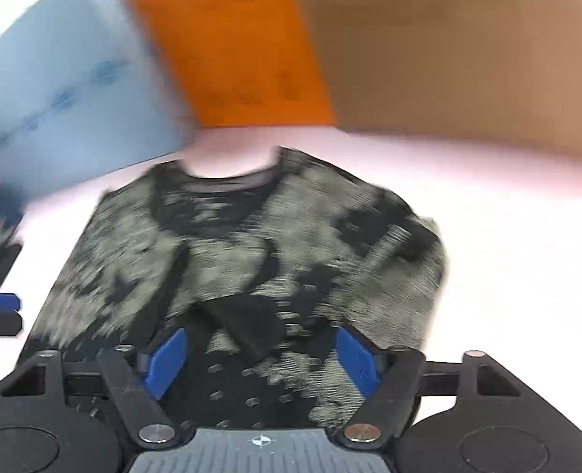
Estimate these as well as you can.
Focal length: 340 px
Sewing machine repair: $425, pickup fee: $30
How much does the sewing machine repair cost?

The sewing machine repair costs $425.

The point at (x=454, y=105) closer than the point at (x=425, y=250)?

no

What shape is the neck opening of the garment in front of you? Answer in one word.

Curved

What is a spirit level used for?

A spirit level is used to check whether a surface is perfectly horizontal or vertical.

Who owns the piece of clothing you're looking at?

I can't tell from the photo who owns it.

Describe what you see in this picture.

A dark patterned garment lies on a pale pink surface in front of a black gripper with blue parts, with blue, orange and brown objects behind it.

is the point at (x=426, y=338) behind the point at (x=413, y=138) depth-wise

no

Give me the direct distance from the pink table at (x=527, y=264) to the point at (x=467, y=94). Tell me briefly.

Approximately 0.141m.

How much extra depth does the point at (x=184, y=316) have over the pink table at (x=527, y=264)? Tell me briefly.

0.044m behind.

